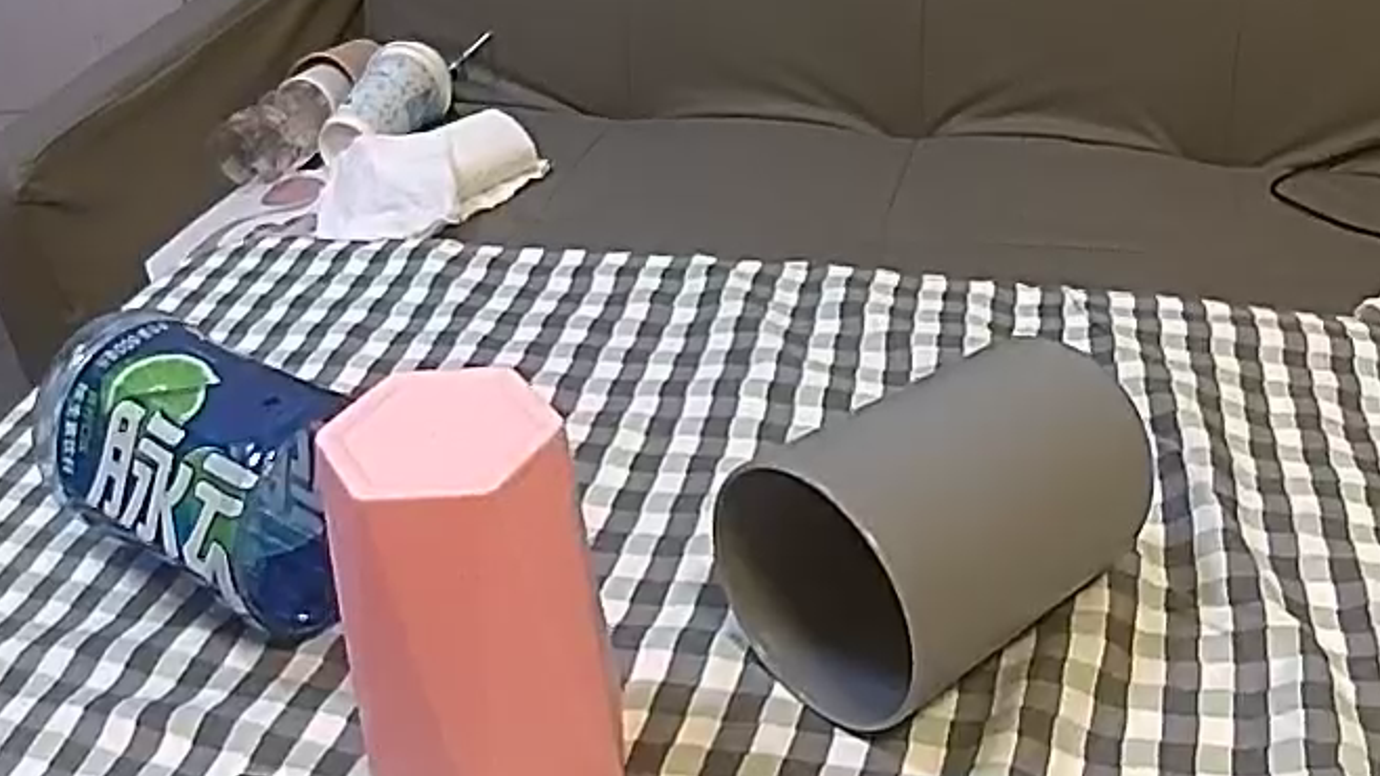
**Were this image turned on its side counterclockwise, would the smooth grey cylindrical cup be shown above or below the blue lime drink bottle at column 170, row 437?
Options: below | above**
above

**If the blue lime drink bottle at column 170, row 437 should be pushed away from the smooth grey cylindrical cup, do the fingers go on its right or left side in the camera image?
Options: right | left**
right

